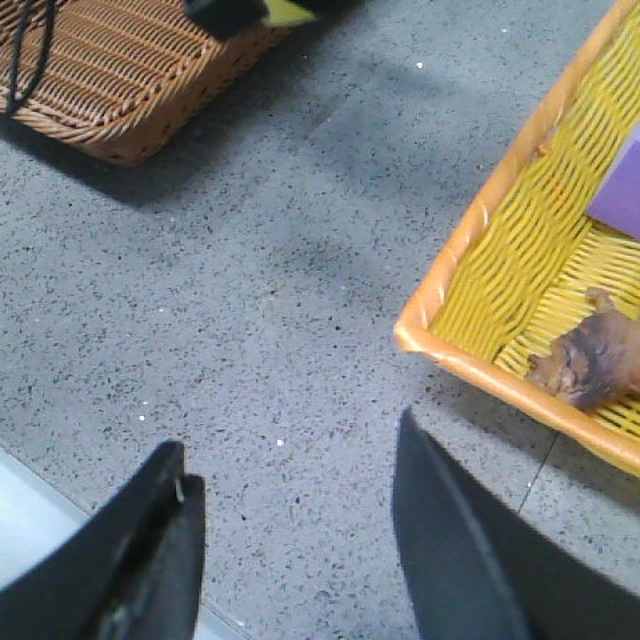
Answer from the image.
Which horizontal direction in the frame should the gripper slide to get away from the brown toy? left
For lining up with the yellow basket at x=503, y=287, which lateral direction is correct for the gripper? right
